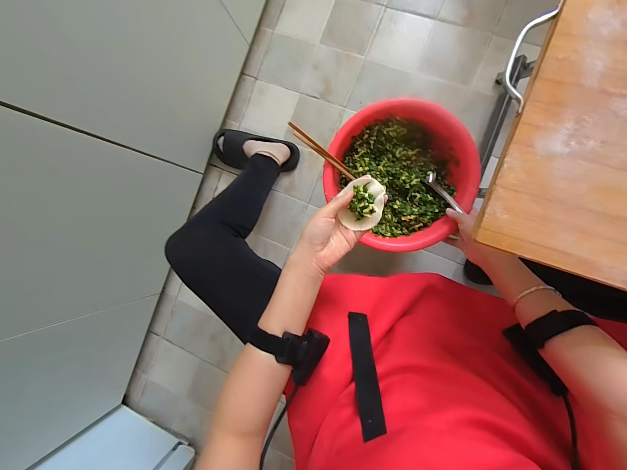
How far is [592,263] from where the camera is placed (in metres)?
0.25

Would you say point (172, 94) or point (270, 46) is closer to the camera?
point (172, 94)

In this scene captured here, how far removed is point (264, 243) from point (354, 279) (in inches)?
17.92

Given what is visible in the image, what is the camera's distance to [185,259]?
20.89 inches

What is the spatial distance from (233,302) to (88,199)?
316mm

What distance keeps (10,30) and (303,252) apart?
0.63 meters

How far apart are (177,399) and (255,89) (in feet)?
3.95

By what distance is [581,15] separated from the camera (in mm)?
247

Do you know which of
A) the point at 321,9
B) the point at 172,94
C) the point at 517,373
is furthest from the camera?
the point at 321,9

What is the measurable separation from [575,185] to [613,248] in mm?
65

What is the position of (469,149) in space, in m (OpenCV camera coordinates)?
(0.282, -0.155, 0.505)

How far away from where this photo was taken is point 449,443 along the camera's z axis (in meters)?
0.30

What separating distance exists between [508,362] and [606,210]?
24.4 cm

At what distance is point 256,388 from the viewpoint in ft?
1.05

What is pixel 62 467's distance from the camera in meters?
0.86

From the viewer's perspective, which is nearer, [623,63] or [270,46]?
[623,63]

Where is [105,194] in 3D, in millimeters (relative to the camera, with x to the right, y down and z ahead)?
(-411, -81, 551)

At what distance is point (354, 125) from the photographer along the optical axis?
0.54 meters

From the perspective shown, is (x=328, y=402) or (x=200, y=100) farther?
(x=200, y=100)

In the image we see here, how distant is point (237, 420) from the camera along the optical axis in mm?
302

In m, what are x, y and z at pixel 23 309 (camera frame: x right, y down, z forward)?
(-0.549, 0.140, 0.529)

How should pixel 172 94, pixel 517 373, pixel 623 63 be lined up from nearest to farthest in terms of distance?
pixel 623 63 < pixel 517 373 < pixel 172 94

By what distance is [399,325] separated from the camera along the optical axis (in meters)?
0.45
